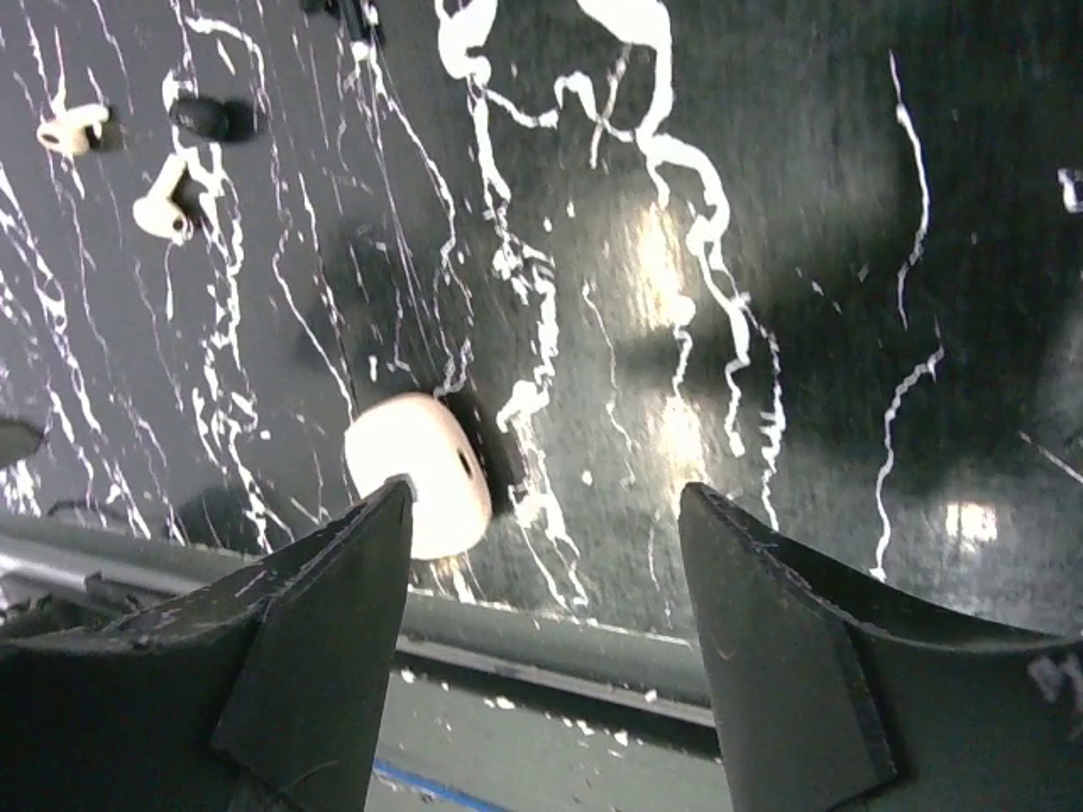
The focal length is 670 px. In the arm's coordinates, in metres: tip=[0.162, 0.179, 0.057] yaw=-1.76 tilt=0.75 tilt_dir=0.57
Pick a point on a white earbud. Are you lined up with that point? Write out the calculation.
White earbud: at (61, 134)
Going straight down, the gripper lands at: (633, 432)
Error right in the image ≈ -0.240 m
Error up in the image ≈ 0.084 m
Image right, in the arm's axes = (cos(yaw), sin(yaw)) = (cos(-1.76), sin(-1.76)) = (-0.188, -0.982)
Image up, in the arm's axes = (-sin(yaw), cos(yaw)) = (0.982, -0.188)
Move = error right × image right + error up × image up = -0.240 × (-0.188, -0.982) + 0.084 × (0.982, -0.188) = (0.128, 0.220) m
Goal = tip + move = (0.162, 0.179) + (0.128, 0.220) = (0.290, 0.399) m
Distance to move = √(0.128² + 0.220²) = 0.255 m
Lined up (within 0.02 m)? 0.255 ≥ 0.02, so no
